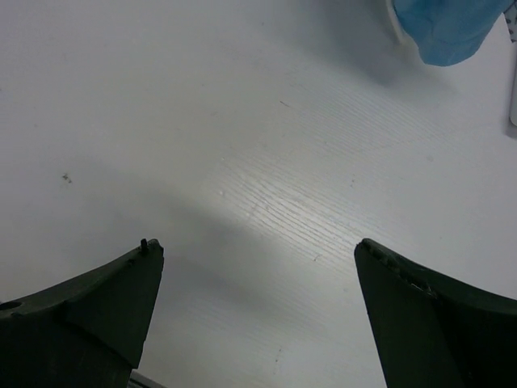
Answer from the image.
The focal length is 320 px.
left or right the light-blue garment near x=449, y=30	right
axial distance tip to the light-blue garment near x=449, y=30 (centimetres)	16.2
